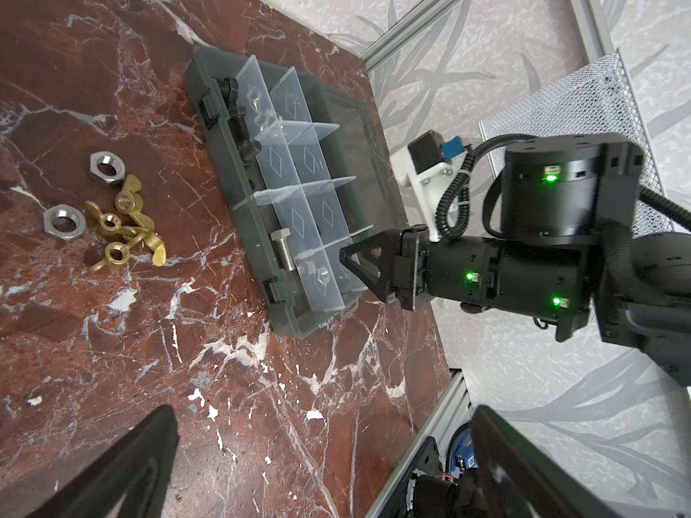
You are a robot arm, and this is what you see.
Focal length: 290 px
| the silver screw at column 284, row 251 depth (from camera) | 14 inches |
| measured depth of the grey organizer box at column 295, row 325 | 12 inches |
| camera depth of the box we see black screws at column 239, row 125 | 13 inches |
| farther object (the surface at column 116, row 158 | the surface at column 86, row 452) | the surface at column 116, row 158 |
| the surface at column 57, row 77 depth | 9 inches |
